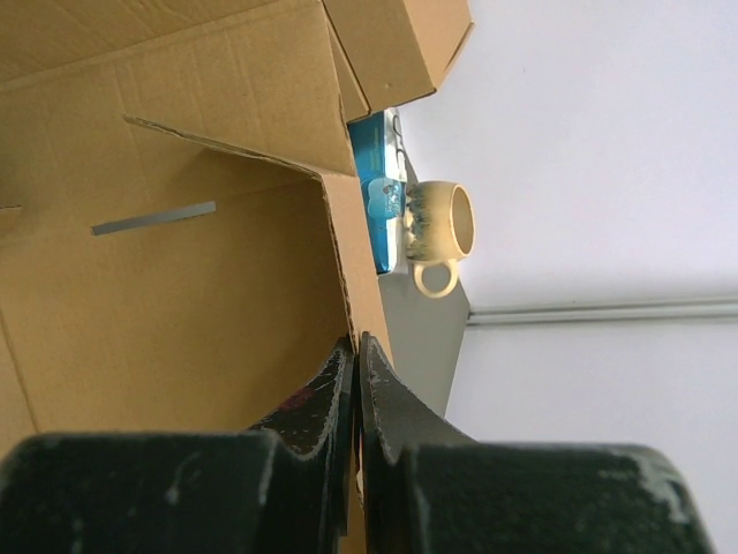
* **distance from camera to the point at column 227, row 380:** 7.6 inches.
* **the point at column 445, row 196–the point at column 592, row 91 distance:** 8.5 inches.
* **farthest of the point at column 642, row 244 and the point at column 592, row 91:** The point at column 642, row 244.
